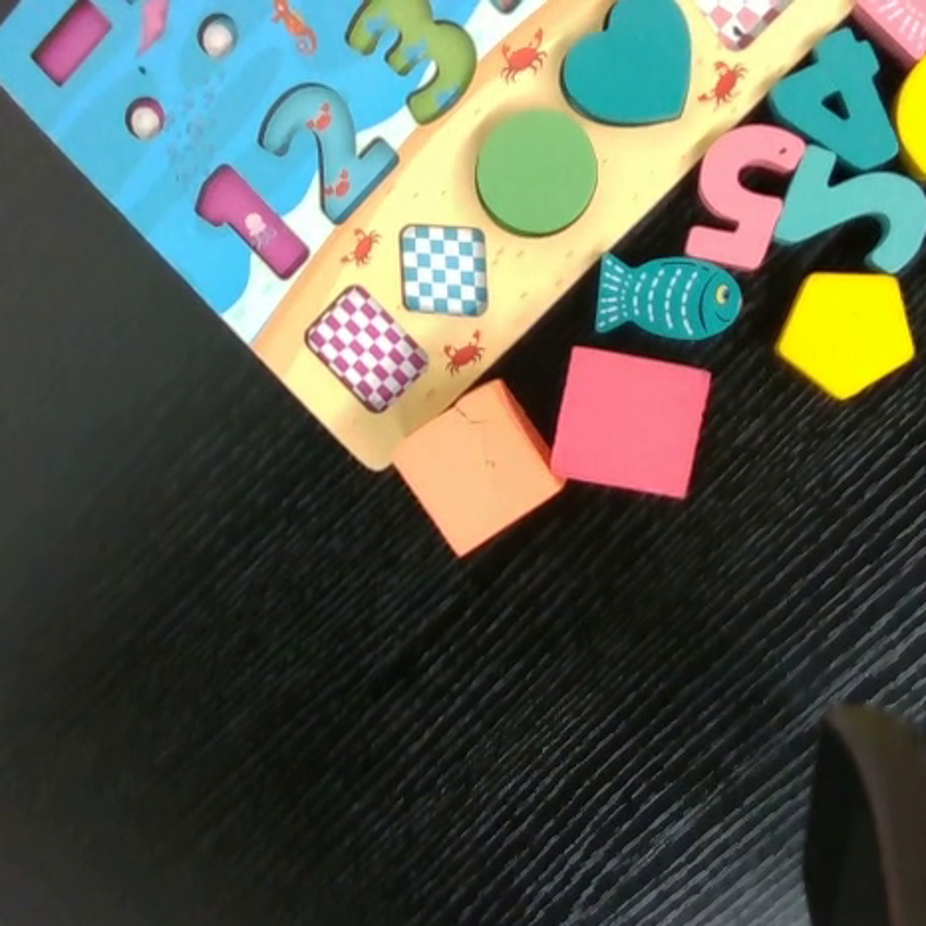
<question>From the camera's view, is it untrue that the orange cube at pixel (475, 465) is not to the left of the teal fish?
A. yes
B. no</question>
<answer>A. yes</answer>
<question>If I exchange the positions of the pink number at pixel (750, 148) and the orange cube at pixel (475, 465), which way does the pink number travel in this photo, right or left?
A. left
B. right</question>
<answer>A. left</answer>
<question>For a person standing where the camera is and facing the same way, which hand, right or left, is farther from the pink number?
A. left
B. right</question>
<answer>A. left</answer>
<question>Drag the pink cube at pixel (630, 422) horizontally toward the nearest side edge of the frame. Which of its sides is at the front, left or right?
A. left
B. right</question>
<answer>B. right</answer>
